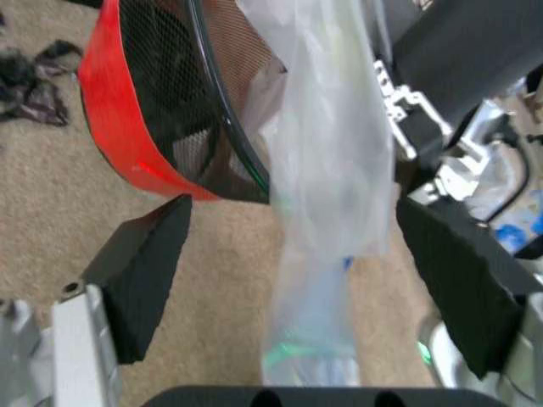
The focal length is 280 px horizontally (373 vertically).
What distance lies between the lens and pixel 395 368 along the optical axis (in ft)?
1.92

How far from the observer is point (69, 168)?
14.55 inches

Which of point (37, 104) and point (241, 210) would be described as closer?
point (37, 104)

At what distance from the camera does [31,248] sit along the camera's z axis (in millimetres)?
322

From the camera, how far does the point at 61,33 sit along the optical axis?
0.42m

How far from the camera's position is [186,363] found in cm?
36.9

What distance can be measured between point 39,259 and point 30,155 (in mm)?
106

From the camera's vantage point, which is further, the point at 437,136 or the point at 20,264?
the point at 20,264

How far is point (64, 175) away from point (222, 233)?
229 millimetres

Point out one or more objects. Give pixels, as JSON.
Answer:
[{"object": "trash bin", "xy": [161, 110]}]

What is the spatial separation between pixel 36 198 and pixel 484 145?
49.3cm

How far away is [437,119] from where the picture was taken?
0.765 ft

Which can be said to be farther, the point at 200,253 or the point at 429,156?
the point at 200,253

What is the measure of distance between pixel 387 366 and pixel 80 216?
59.0 cm

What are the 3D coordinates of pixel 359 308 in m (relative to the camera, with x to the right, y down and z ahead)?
(0.189, 0.164, 0.587)

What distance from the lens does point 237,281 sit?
0.46 meters

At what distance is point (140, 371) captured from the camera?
13.25 inches

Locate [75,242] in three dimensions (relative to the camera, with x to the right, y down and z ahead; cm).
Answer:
(-24.8, 3.6, 34.8)
